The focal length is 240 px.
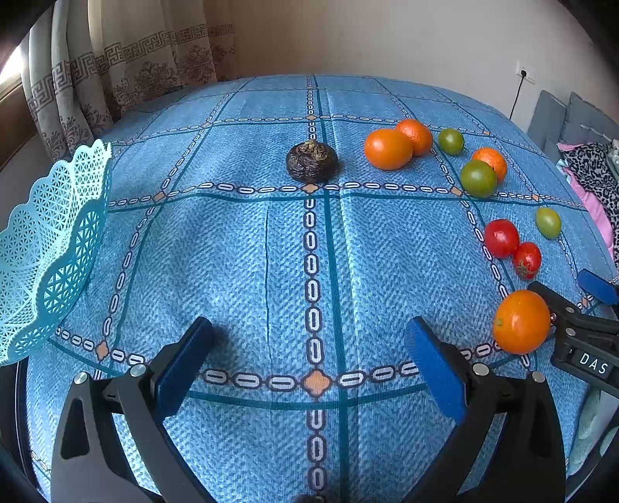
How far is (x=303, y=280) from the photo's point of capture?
0.127 m

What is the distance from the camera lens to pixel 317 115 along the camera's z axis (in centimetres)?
24.3

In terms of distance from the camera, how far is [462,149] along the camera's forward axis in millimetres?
209

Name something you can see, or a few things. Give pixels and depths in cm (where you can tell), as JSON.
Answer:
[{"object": "blue patterned tablecloth", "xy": [232, 252], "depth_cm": 13.6}, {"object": "turquoise lattice plastic basket", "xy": [50, 248]}]

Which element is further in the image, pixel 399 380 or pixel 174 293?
pixel 174 293

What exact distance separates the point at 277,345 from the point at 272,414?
0.034 m

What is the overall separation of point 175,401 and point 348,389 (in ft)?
0.237

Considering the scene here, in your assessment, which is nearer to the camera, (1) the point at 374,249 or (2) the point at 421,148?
(1) the point at 374,249

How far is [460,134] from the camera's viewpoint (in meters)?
0.187

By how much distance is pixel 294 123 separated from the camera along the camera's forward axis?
231 millimetres

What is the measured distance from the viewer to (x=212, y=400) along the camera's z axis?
89 millimetres

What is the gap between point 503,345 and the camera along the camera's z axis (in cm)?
8.8

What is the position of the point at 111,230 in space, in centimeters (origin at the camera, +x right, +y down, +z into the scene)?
(-15.9, -1.9, 14.5)

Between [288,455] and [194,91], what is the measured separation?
1.770ft

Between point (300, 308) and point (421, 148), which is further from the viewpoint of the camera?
point (421, 148)

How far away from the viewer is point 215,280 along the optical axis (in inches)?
4.90

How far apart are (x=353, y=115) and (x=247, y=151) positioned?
13.5 centimetres

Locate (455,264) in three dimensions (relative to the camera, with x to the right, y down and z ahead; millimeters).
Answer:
(93, 7, 129)
